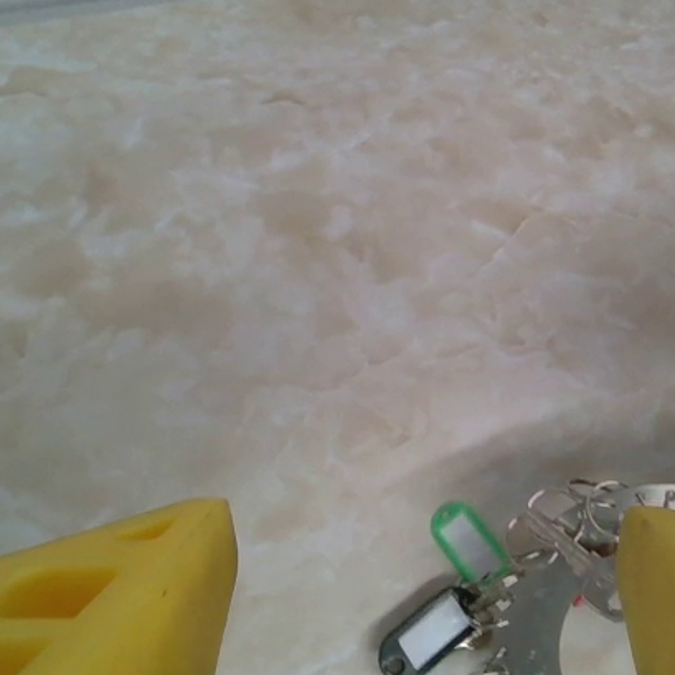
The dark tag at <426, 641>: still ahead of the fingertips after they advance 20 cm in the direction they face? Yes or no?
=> no
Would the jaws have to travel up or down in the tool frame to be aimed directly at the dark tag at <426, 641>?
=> down
